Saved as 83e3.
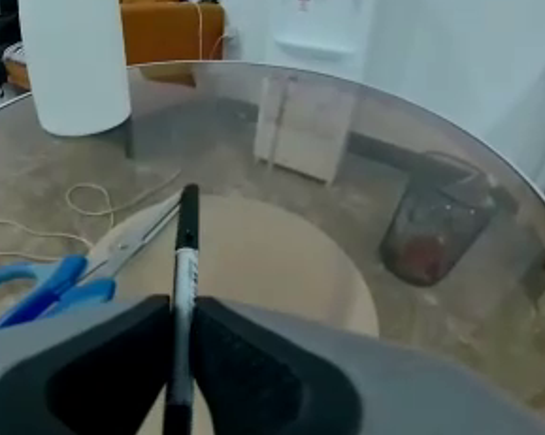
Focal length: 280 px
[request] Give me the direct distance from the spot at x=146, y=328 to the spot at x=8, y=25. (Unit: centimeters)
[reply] roughly 185.0cm
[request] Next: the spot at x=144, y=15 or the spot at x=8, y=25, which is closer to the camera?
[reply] The spot at x=144, y=15 is closer to the camera.
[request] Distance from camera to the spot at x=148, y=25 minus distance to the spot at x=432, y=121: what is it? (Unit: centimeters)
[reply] It's 36.3cm deeper.
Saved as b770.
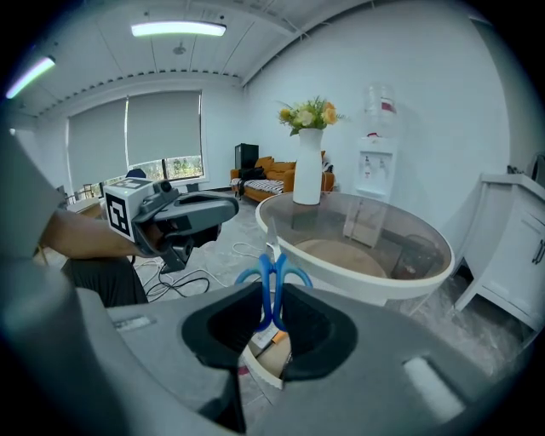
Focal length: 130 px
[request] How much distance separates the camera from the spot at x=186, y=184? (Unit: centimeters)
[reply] 263.6cm.
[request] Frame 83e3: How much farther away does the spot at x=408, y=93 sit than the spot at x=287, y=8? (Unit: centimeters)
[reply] Just about 28.4cm.
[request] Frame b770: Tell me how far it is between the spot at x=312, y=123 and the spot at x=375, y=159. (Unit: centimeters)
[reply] approx 78.0cm
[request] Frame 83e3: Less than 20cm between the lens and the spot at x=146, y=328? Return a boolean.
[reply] true
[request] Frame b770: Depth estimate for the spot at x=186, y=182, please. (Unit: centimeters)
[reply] Estimated at 264.3cm.
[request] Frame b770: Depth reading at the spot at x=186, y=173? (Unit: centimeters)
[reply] Approximately 269.9cm.
